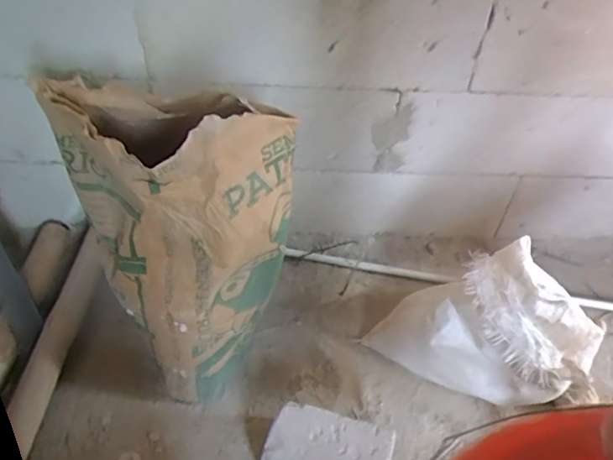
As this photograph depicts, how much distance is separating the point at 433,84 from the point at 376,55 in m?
0.121

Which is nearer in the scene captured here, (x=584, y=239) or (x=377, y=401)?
(x=377, y=401)

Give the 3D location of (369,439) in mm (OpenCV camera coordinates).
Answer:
(98, 328, 801)

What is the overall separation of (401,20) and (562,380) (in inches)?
25.42

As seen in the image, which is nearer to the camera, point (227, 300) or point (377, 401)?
point (227, 300)

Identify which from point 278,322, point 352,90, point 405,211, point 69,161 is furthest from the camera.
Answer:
point 405,211

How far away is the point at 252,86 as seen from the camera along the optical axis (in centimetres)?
93.2

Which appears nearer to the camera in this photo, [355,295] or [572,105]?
[572,105]

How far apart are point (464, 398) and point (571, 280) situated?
0.492 m

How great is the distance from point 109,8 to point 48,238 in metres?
0.481

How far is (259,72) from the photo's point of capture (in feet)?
2.971

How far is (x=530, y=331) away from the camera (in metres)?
0.792

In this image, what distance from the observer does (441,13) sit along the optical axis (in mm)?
828

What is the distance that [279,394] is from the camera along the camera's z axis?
940 millimetres

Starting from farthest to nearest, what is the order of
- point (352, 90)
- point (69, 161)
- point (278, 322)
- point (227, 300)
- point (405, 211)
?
point (405, 211) > point (278, 322) > point (352, 90) > point (227, 300) > point (69, 161)

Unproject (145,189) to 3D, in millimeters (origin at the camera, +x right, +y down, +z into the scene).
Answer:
(-200, -51, 636)

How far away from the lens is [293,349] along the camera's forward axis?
100.5cm

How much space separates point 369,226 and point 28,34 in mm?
784

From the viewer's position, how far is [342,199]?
1.122 m

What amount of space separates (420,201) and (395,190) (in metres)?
0.066

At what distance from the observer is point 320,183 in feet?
3.562

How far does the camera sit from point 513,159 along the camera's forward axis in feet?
3.460

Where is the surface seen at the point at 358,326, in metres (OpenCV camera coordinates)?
(0.108, 0.199, 1.056)
